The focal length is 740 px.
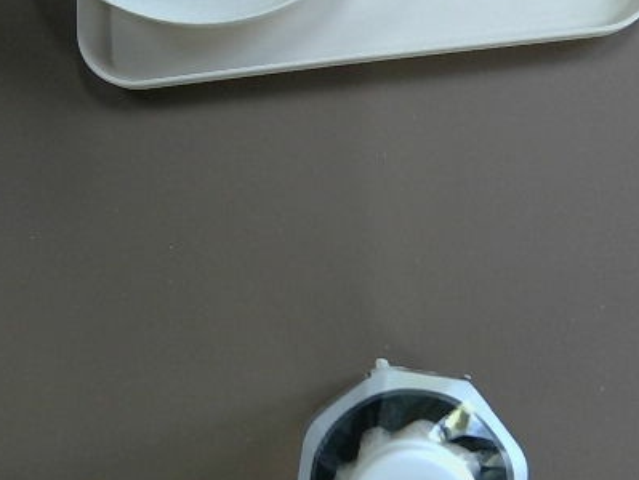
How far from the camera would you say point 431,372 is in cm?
36.3

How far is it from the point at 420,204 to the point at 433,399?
0.196 m

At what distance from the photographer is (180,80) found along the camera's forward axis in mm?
390

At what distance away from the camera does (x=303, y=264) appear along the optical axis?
14.89 inches

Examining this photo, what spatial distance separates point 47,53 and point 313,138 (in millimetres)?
160

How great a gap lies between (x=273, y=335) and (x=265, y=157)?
0.093 meters

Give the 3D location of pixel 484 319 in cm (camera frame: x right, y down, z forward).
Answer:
(8.1, 3.9, 36.4)

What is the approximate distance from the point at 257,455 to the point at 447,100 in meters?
0.205

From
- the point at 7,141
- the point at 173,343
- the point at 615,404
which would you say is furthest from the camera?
the point at 7,141

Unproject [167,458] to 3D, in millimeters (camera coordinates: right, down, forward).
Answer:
(-76, 109, 368)

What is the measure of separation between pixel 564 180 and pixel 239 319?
0.178 metres

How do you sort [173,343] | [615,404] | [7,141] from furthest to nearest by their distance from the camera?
1. [7,141]
2. [173,343]
3. [615,404]

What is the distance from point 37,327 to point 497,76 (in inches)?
10.76

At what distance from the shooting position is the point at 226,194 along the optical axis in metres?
0.389

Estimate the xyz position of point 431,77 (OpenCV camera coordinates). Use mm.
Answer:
(59, -85, 389)

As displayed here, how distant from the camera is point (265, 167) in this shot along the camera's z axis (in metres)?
0.389

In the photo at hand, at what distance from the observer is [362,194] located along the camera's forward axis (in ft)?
1.251

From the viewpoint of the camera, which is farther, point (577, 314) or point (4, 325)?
point (4, 325)

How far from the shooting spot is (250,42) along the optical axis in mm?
399

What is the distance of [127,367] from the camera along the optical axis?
378mm

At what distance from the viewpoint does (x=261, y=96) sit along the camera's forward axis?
1.300ft

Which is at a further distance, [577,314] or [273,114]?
[273,114]

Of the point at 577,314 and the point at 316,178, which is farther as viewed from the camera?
the point at 316,178
